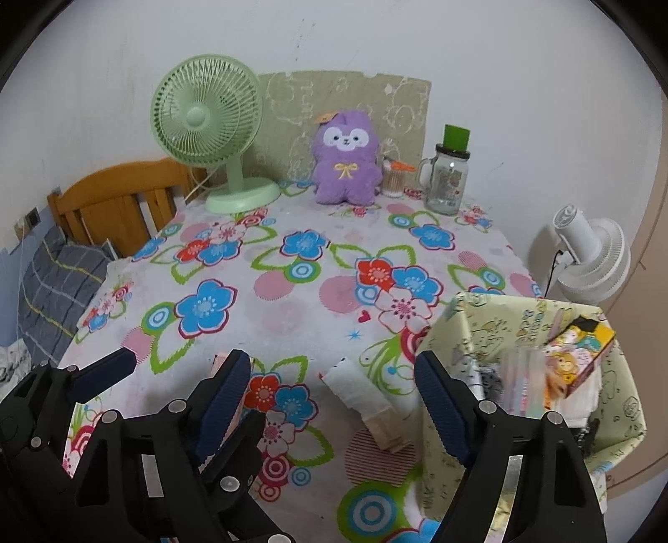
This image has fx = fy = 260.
Need depth of the spot at pixel (376, 371) from the camera.
Answer: 0.234 m
Is the spot at pixel (293, 329) more than 0.17 m from where the picture was taken?
Answer: Yes
Check whether the distance from the camera to the spot at pixel (168, 300) is below 0.2 m.
Answer: No
Does the spot at pixel (329, 320) fall at a range of less than 0.6 m from the camera?
Answer: Yes
Estimate the camera's range to the spot at pixel (545, 242).
Answer: 0.632 m
I'm trying to tell which is farther from the camera, the spot at pixel (156, 326) or the spot at pixel (411, 232).
Answer: The spot at pixel (411, 232)
